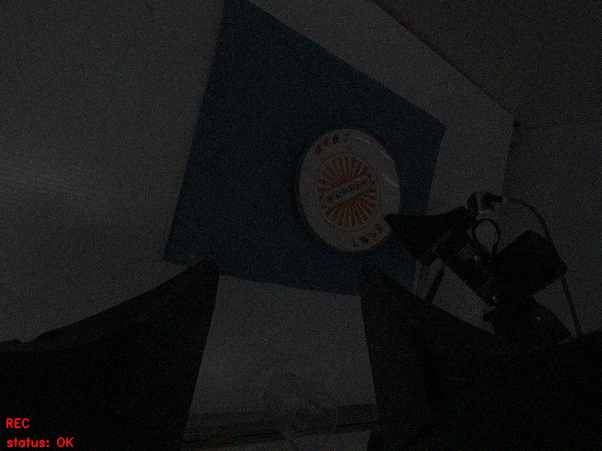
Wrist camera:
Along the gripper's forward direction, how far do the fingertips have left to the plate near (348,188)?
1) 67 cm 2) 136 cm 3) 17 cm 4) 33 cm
4) 33 cm

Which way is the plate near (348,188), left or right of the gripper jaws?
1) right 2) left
1) right

